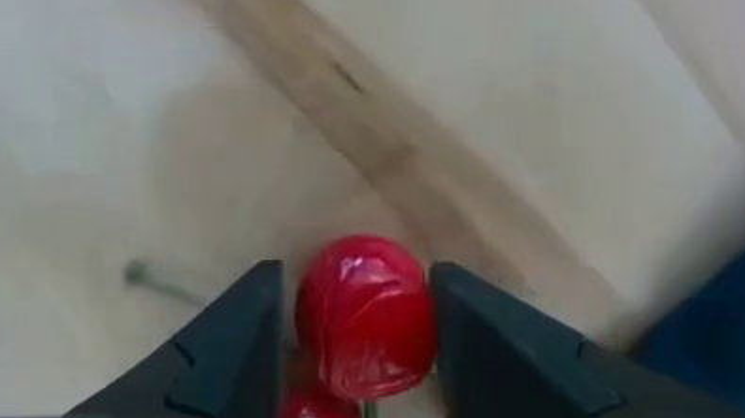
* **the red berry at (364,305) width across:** 2 cm
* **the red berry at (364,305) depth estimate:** 10 cm
